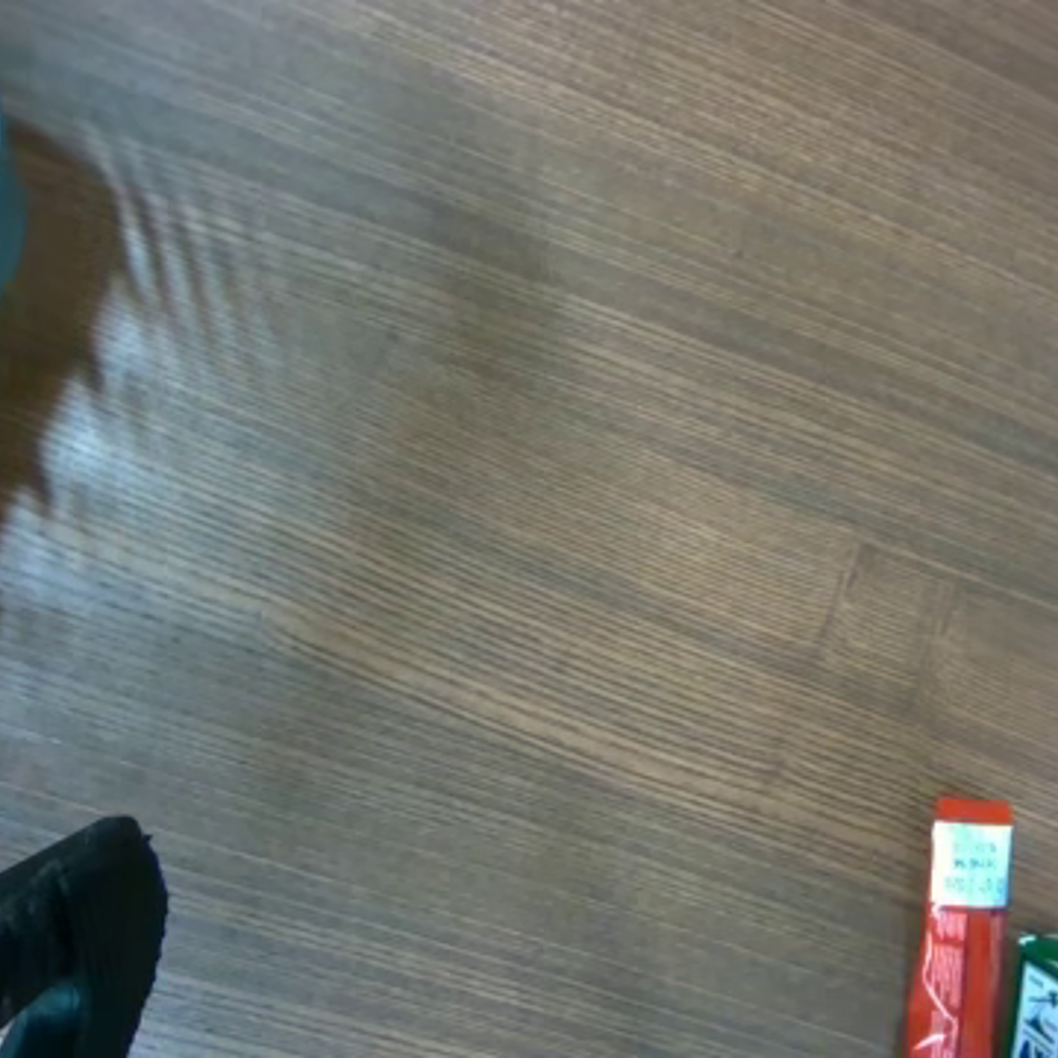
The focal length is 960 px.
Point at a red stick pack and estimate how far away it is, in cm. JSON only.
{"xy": [968, 897], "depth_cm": 30.2}
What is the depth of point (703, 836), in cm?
29.6
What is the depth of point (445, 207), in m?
0.308
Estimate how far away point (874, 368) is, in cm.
32.7
